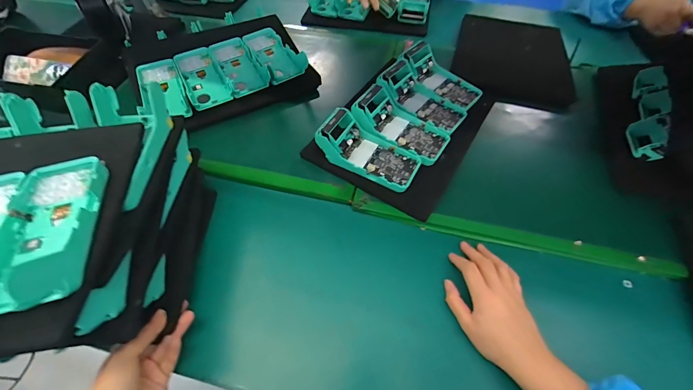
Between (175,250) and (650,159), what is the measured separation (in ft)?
2.501

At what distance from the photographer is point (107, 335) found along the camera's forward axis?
31.4cm

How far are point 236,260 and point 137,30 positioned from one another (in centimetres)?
66.7

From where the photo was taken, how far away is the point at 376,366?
0.511 metres

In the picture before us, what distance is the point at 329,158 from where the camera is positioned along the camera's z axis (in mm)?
522

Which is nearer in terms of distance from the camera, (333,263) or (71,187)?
(71,187)

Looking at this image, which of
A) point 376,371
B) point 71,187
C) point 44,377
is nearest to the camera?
point 71,187

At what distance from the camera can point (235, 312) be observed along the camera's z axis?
1.750 feet

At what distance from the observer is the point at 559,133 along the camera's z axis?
555 mm

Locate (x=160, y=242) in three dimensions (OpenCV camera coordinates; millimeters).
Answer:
(-236, 60, 385)

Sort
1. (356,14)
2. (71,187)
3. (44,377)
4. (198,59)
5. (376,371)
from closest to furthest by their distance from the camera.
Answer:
(71,187), (376,371), (198,59), (356,14), (44,377)

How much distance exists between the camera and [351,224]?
1.818 feet

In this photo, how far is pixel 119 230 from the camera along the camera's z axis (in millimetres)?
324

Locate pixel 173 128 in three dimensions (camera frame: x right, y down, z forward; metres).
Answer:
(-0.239, -0.092, 0.419)

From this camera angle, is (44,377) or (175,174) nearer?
(175,174)

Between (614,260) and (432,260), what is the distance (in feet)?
0.867

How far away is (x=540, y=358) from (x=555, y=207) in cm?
41.6

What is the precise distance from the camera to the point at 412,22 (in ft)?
2.647

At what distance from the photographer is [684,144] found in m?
0.501

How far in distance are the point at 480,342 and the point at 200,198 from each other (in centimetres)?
44.6

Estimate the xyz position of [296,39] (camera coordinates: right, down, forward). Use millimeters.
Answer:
(-137, -425, 830)

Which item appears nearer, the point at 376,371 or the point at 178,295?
the point at 178,295

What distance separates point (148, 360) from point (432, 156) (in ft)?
1.627
